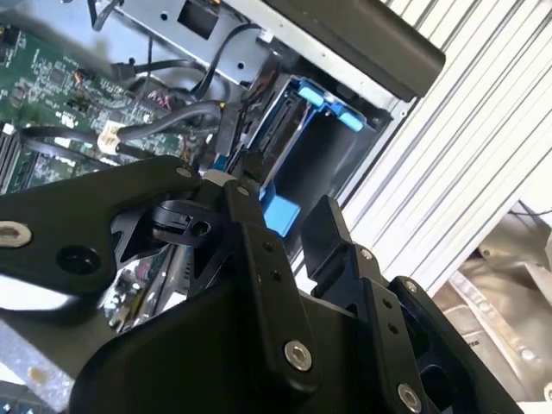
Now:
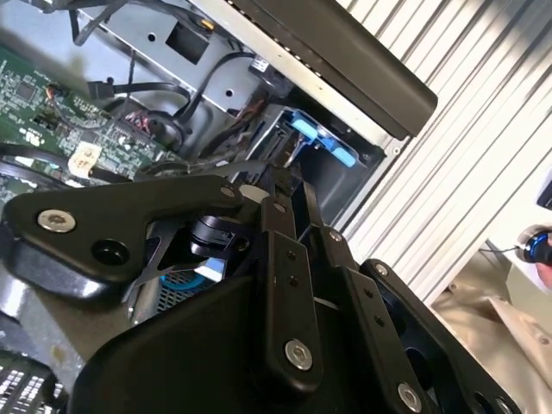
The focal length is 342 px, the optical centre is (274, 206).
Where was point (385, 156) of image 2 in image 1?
[391, 119]
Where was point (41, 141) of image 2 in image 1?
[75, 123]
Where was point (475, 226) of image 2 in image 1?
[504, 189]
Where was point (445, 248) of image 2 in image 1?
[471, 213]
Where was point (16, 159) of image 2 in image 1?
[56, 140]
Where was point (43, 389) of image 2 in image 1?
hidden
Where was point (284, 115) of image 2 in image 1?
[291, 84]
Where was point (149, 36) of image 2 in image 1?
[162, 16]
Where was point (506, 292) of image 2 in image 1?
[545, 259]
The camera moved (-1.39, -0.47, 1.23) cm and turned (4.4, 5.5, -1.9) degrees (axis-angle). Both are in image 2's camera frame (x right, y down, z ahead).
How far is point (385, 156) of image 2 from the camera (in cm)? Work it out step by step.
Same point in image 1: (391, 119)
Lens distortion: small
With the camera's turn undone = (391, 119) rotated by (-4.4, -5.5, 1.9) degrees = (356, 152)
Parallax in x = 356 − 385 = -29 px
Pixels from centre = 356 − 274 = 82 px
Depth = (focal length × move right − pixels from centre × move ahead) / parallax = (342 × (-1.39) − 82 × 1.23) / (-29) = (-475.38 − 100.86) / (-29) = -576.24 / (-29) = 19.9 cm
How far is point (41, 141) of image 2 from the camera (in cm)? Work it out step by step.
Same point in image 1: (75, 123)
Lens distortion: small
With the camera's turn undone = (75, 123) rotated by (-4.4, -5.5, 1.9) degrees = (35, 139)
Parallax in x = 35 − 41 = -6 px, too small to triangulate
Depth ≈ 30.2 cm
